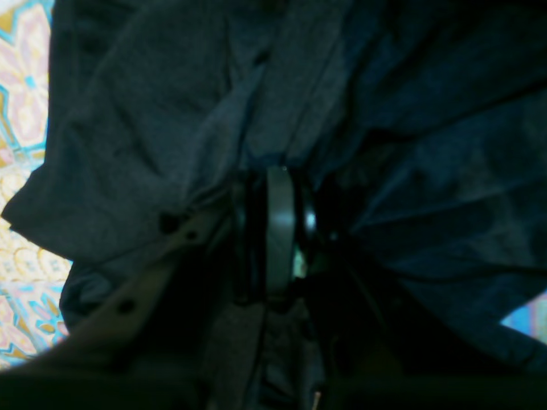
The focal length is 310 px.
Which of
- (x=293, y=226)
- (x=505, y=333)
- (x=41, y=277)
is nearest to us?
(x=293, y=226)

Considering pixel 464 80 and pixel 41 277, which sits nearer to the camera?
pixel 464 80

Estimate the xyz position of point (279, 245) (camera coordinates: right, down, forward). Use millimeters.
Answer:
(2, 12, 94)

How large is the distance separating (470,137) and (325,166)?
54 mm

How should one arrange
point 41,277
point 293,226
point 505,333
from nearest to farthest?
point 293,226, point 505,333, point 41,277

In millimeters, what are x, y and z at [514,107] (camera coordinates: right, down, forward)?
(87, -35, 112)

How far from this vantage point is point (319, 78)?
117 millimetres

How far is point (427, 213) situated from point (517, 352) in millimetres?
83

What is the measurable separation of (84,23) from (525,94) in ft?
0.628

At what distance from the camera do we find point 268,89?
12.3 centimetres

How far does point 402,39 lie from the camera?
4.47 inches

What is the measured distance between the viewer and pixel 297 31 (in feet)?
0.387

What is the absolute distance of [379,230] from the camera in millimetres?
126

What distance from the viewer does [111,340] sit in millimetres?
53

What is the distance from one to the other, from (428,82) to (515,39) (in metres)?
0.028

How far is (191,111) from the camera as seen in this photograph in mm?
138

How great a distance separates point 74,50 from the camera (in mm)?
155

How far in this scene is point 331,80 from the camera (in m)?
0.117

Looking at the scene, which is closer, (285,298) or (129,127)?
(285,298)

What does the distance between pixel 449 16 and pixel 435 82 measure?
2.1 cm

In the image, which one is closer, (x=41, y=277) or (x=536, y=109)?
(x=536, y=109)

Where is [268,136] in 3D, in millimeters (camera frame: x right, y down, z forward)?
(-2, -28, 127)

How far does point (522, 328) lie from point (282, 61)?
15.6 centimetres
